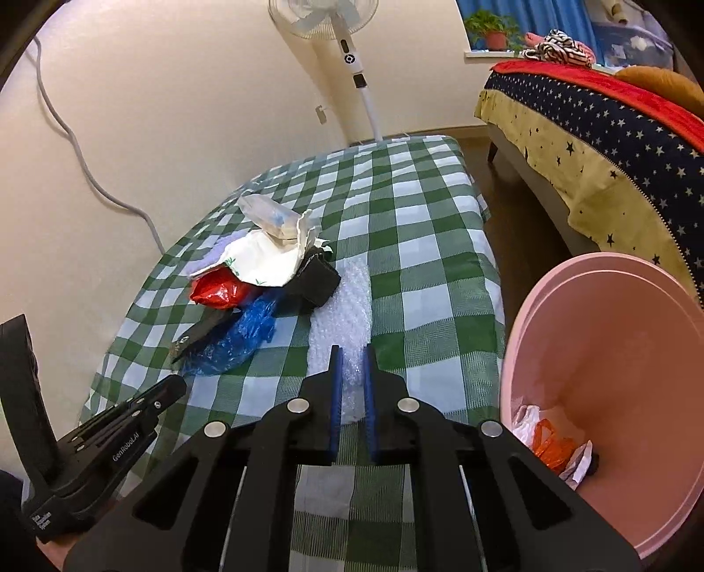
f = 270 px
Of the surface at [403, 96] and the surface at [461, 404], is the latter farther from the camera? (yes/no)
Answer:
No
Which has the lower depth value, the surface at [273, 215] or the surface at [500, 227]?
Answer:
The surface at [273, 215]
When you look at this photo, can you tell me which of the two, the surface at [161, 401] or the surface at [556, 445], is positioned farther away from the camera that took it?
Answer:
The surface at [556, 445]
